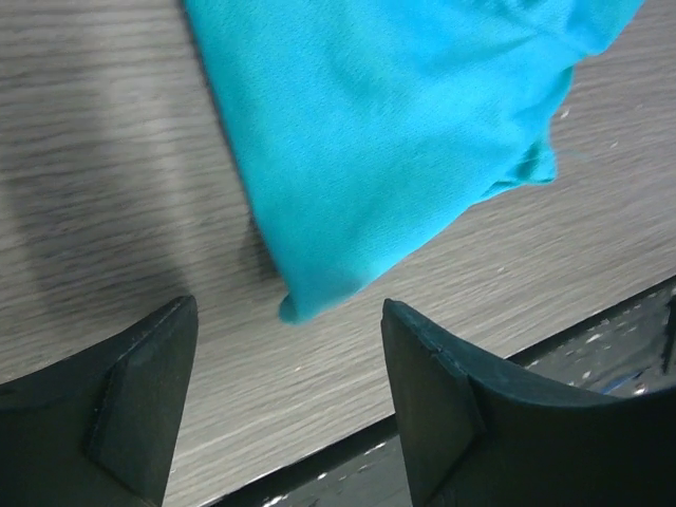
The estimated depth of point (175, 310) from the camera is 129 millimetres.
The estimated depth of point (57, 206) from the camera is 117 millimetres.
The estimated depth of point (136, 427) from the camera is 92 millimetres.
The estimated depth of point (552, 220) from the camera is 244 millimetres.
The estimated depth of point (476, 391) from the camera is 78 millimetres.
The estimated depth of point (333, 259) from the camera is 157 millimetres.
